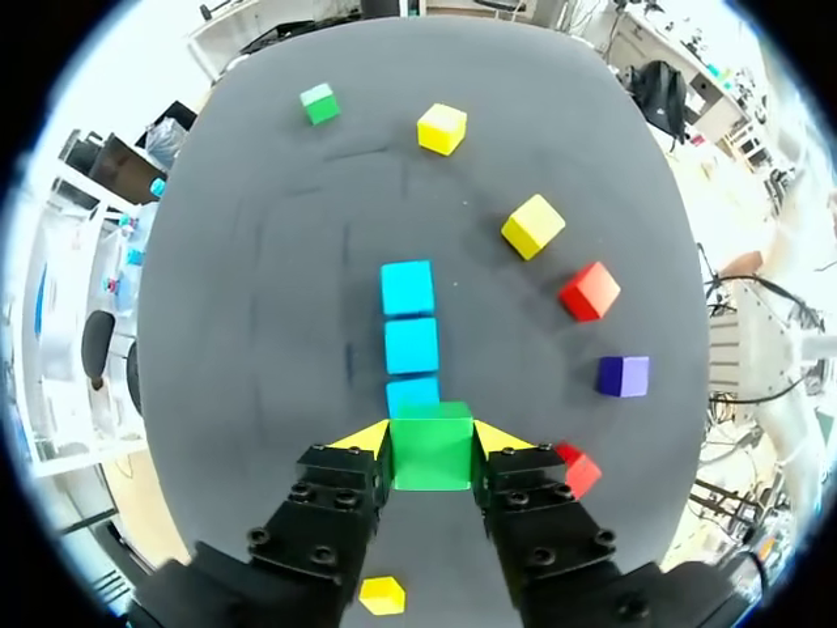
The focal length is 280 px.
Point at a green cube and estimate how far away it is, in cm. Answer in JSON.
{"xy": [321, 105], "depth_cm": 19.2}
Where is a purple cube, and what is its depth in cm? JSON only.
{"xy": [623, 376], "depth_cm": 15.9}
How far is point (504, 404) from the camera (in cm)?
18.7
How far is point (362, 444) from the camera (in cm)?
8.0
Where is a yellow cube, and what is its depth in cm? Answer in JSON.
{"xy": [536, 223], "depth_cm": 16.9}
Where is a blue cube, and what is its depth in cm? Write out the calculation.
Pixel: (411, 340)
Opposite edges: (409, 320), (413, 372)
Span in the image = √((413 − 409)² + (372 − 320)²) = 52 px
Real span ≈ 3.1 cm
Distance from the camera = focal length × real span ÷ span in the image = 280 × 3.1 ÷ 52 = 16.7 cm
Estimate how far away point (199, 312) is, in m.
0.193
